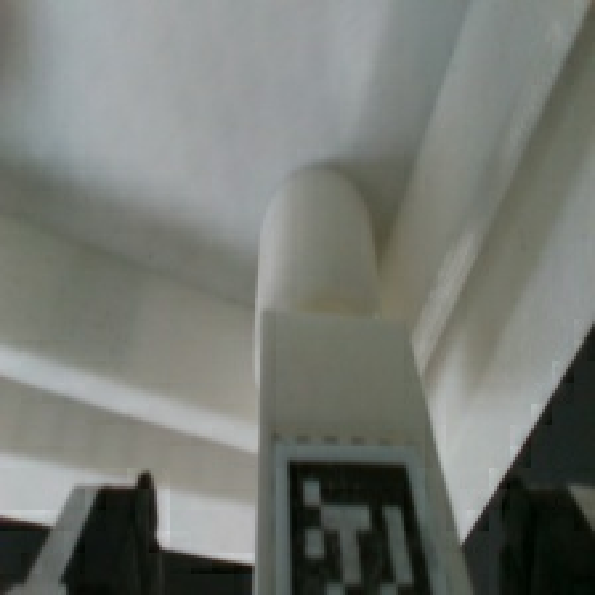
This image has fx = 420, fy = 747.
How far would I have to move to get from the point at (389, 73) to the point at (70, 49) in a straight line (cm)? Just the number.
7.6
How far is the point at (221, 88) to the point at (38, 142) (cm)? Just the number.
4.7
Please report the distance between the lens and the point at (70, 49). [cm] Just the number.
9.8
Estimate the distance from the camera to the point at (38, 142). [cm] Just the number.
10.6
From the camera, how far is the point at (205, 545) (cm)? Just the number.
13.2
